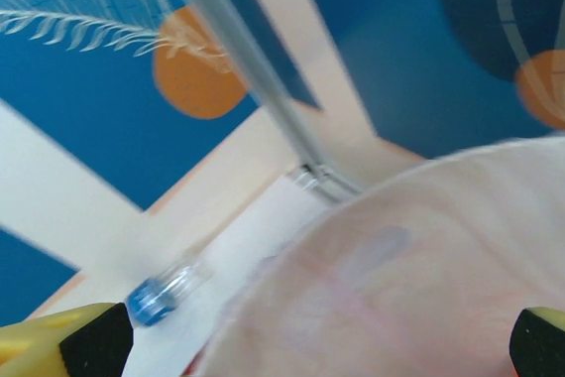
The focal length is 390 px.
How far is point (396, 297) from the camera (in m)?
0.228
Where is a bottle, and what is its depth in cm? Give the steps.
Pixel: (157, 298)
Opposite edges: (156, 274), (179, 302)
Span in the image = √((179 - 156)² + (302 - 274)²) = 36 px
Actual span ≈ 5.7 cm
Distance from the camera = focal length × actual span / span in the image = 390 × 5.7 / 36 = 61.8 cm
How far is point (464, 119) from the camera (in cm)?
30.6
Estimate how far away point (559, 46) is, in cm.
19.7
